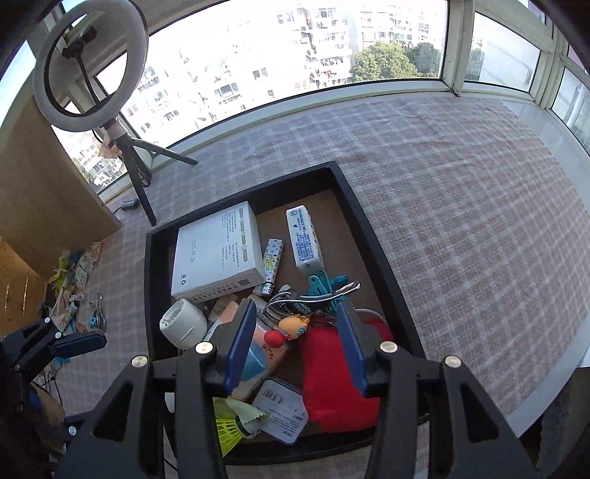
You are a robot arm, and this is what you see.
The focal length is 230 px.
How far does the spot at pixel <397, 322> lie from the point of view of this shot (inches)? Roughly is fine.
Approximately 8 in.
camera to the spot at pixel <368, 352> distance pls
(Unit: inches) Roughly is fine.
Approximately 3 in.
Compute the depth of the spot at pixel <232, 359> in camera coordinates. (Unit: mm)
Approximately 73 mm.
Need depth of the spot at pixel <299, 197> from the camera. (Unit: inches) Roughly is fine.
Approximately 13 in.
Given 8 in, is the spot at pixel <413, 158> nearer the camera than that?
No.
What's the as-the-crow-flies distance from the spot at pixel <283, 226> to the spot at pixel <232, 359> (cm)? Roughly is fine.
Approximately 26 cm.
